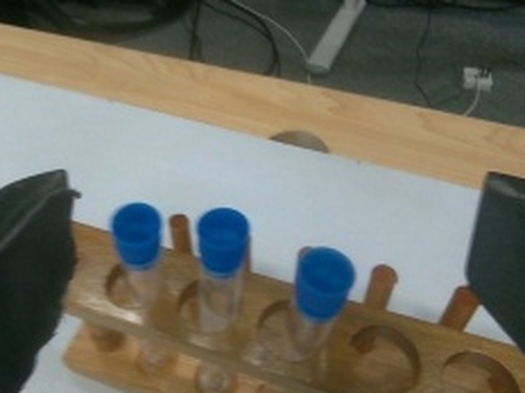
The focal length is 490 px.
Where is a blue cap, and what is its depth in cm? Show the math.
Location: (326, 269)
Endpoints: (306, 313), (337, 250)
Span in pixels = √((337 - 306)² + (313 - 250)²) = 70 px
Physical span ≈ 2.0 cm
Depth = focal length · physical span / span in pixels = 490 · 2.0 / 70 = 14.0 cm
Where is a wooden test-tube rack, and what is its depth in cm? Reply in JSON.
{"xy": [410, 380], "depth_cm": 15.6}
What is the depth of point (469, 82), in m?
1.371
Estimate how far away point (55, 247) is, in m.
0.081
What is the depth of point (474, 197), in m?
0.309
